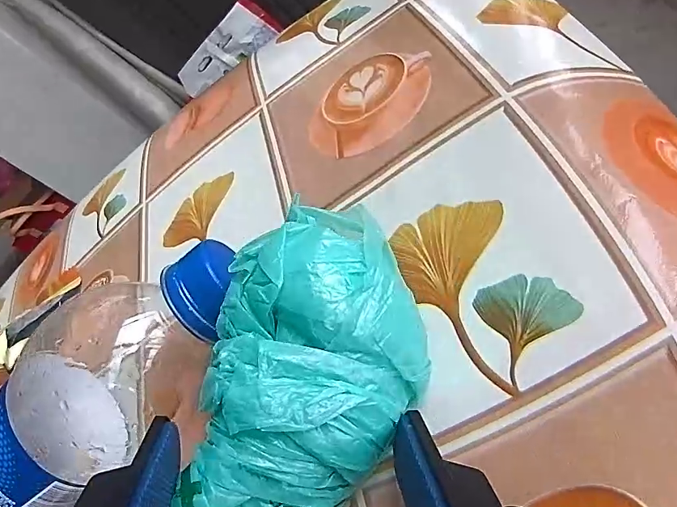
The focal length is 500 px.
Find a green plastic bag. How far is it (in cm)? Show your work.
Position in the image: (319, 364)
Endpoints: (206, 376), (394, 425)
Size in pixels = √((394 − 206)² + (425 − 376)²) = 194 px
True size ≈ 4.4 cm
Distance = focal length × true size / size in pixels = 500 × 4.4 / 194 = 11.3 cm
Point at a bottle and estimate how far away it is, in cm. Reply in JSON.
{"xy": [120, 353], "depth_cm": 15.2}
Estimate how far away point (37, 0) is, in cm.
69.5
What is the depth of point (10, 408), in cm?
15.8
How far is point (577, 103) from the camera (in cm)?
13.4
